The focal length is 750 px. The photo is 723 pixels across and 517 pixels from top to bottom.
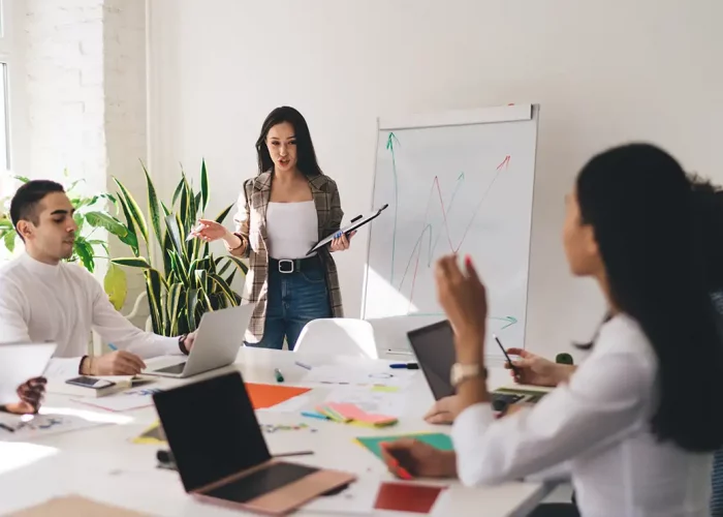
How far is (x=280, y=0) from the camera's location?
4273 mm

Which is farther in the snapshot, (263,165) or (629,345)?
(263,165)

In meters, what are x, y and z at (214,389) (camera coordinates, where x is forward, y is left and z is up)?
(1.47, 0.29, -0.26)

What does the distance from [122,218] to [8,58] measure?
1.20 metres

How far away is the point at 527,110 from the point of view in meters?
3.40

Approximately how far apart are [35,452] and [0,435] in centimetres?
17

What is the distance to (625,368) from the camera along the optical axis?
3.78 feet

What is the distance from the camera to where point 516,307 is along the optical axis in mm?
3379

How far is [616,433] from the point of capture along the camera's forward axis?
1192mm

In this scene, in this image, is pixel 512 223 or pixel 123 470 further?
pixel 512 223

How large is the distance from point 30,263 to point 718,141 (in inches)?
110

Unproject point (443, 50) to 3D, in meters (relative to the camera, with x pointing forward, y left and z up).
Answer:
(3.79, -0.42, 1.06)

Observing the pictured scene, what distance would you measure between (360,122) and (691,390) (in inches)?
121

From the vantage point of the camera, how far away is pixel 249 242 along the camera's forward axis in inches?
139

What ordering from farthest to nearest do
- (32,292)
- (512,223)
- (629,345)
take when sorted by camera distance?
1. (512,223)
2. (32,292)
3. (629,345)

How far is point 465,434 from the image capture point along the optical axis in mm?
1270

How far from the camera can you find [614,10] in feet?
11.1

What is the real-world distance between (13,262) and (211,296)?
1715mm

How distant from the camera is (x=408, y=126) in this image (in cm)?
369

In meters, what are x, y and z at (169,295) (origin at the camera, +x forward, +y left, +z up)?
(4.14, 1.06, -0.20)

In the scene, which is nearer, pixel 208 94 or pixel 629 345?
pixel 629 345

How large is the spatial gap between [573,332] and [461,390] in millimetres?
2354

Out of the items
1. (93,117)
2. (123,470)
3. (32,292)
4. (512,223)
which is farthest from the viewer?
(93,117)
